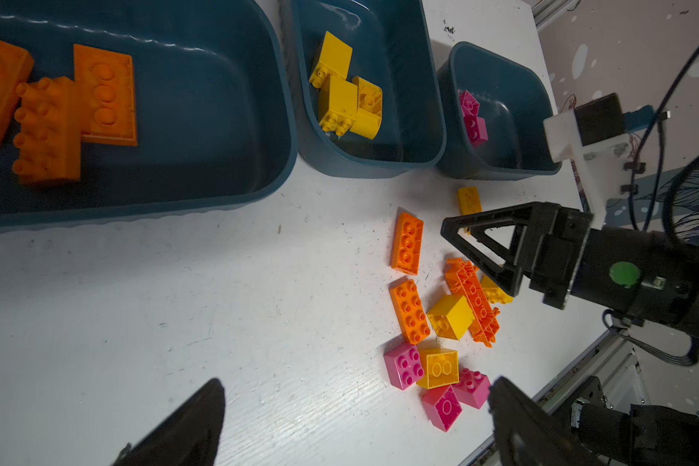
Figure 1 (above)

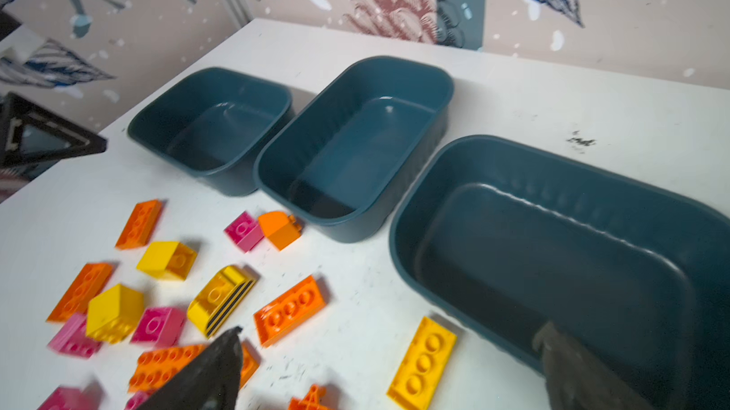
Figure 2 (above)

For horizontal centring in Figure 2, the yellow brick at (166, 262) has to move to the right.
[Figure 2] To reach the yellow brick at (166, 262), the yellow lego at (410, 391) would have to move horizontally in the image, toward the left.
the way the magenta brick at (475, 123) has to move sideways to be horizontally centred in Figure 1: left.
